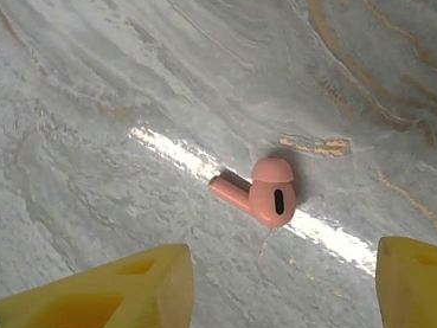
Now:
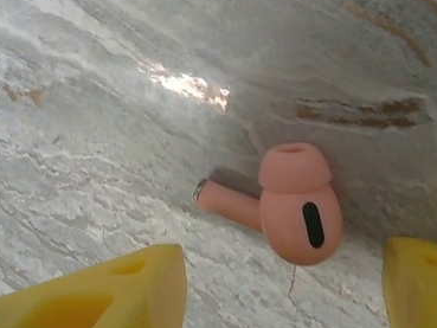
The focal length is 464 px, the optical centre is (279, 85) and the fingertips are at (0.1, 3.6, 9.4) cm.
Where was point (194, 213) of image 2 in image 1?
[205, 200]
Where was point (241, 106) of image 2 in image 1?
[247, 133]
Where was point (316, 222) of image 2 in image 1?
[281, 201]
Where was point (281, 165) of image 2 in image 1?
[265, 167]
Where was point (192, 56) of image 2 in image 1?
[223, 100]
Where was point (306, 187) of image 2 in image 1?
[278, 182]
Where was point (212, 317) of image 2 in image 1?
[201, 279]
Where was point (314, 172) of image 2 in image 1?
[284, 174]
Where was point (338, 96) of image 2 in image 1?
[303, 133]
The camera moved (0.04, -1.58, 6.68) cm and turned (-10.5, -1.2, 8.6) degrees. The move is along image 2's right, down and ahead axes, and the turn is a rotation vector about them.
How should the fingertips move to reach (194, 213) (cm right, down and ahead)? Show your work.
Match in image 1: (205, 200)
Lens distortion: small
With the camera's turn undone = (205, 200) rotated by (10.5, 1.2, -8.6) degrees = (228, 121)
Disparity in y = 121 - 213 = -92 px
Pixels from centre = 121 - 85 = 36 px
Depth = (focal length × move down - pixels from centre × move ahead) / disparity = (464 × (-1.58) - 36 × 6.68) / (-92) = (-733.12 - 240.48) / (-92) = -973.6 / (-92) = 10.6 cm
Right of the camera = (x - centre x) × depth / focal length = (194 - 279) × 10.6 / 464 = -1.9 cm
Down from the camera = (y - centre y) × depth / focal length = (213 - 85) × 10.6 / 464 = 2.9 cm
Offset = (right, down, depth) - fingertips = (-1.9, 2.9, 10.6) - (0.1, 3.6, 9.4) = (-2.0, -0.7, 1.2) cm
Between the fingers? maybe
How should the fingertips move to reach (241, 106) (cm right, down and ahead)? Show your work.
Match in image 1: (247, 133)
Lens distortion: small
With the camera's turn undone = (247, 133) rotated by (10.5, 1.2, -8.6) degrees = (258, 52)
Disparity in y = 52 - 106 = -54 px
Pixels from centre = 52 - 85 = -33 px
Depth = (focal length × move down - pixels from centre × move ahead) / disparity = (464 × (-1.58) - (-33) × 6.68) / (-54) = (-733.12 - (-220.44)) / (-54) = -512.68 / (-54) = 9.5 cm
Right of the camera = (x - centre x) × depth / focal length = (241 - 279) × 9.5 / 464 = -0.8 cm
Down from the camera = (y - centre y) × depth / focal length = (106 - 85) × 9.5 / 464 = 0.4 cm
Offset = (right, down, depth) - fingertips = (-0.8, 0.4, 9.5) - (0.1, 3.6, 9.4) = (-0.9, -3.2, 0.1) cm
Between the fingers? no
